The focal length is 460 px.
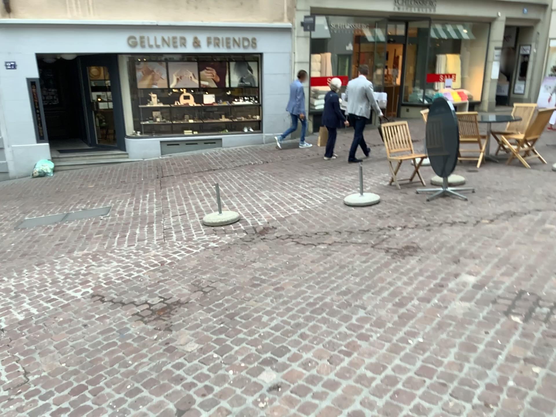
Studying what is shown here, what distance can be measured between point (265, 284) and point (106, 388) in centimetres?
147

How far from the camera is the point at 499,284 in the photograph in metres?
3.20

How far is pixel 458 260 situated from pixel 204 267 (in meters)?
2.18

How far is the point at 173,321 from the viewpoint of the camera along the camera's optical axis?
317 cm

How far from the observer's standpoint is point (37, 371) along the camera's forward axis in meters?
2.73

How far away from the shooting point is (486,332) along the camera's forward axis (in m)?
2.62

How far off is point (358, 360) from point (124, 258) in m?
2.95

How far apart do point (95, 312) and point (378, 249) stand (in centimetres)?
241

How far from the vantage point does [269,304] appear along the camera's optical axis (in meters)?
3.26

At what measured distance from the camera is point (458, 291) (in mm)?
3160

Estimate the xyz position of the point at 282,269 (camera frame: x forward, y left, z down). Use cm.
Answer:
(389, -8, 52)

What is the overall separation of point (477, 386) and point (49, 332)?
2760 mm

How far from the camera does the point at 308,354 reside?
2586 millimetres

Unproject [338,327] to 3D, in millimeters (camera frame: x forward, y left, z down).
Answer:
(2832, -406, 739)

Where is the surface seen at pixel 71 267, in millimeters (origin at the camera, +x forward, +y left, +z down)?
(4574, 2019, 585)

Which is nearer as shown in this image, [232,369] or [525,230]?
[232,369]

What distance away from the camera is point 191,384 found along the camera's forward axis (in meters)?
2.42

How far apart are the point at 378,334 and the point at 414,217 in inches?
98.1

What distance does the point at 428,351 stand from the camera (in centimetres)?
250
